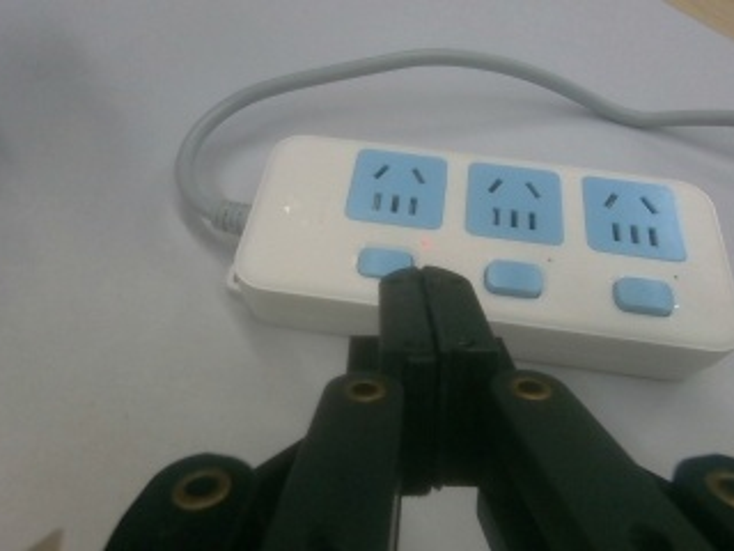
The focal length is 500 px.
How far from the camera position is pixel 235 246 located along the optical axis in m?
0.204

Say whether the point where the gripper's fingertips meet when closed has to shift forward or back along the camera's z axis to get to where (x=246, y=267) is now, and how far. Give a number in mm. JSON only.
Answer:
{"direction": "forward", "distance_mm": 54}

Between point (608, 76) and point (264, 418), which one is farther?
point (608, 76)

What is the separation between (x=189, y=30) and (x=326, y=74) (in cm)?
10.5

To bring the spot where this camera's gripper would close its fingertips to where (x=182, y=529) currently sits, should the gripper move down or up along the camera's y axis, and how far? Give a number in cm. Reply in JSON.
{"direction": "down", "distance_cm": 2.0}

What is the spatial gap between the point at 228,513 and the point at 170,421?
0.127m

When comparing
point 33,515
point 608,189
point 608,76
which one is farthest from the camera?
point 608,76

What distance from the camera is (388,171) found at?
188 mm

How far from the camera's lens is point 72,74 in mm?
258

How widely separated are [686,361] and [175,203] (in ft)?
0.670

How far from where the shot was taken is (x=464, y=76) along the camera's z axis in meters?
0.263

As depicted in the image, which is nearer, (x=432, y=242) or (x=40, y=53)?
(x=432, y=242)

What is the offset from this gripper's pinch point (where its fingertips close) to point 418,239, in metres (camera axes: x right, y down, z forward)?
(0.007, -0.019, 0.060)

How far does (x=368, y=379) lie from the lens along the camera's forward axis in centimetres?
7.7

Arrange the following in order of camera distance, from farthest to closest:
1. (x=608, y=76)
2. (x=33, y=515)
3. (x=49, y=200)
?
(x=608, y=76) > (x=49, y=200) > (x=33, y=515)

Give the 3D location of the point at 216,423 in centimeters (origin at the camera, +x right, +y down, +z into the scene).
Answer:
(-5.0, 5.0, 16.8)

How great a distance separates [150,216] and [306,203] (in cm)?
7.7

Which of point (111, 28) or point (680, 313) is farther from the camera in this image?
point (111, 28)

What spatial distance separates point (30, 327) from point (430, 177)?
0.158 meters

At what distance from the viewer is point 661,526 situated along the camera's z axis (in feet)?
0.158

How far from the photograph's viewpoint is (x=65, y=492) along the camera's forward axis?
0.157m

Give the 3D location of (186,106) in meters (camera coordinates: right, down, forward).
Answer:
(-0.089, -0.083, 0.246)

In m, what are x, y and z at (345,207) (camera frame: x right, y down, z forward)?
(-0.008, -0.024, 0.179)

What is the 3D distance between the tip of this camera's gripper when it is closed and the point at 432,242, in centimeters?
6.3

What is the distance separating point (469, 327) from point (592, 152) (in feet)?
0.610

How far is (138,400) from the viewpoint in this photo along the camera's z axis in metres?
0.172

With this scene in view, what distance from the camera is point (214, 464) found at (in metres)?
0.061
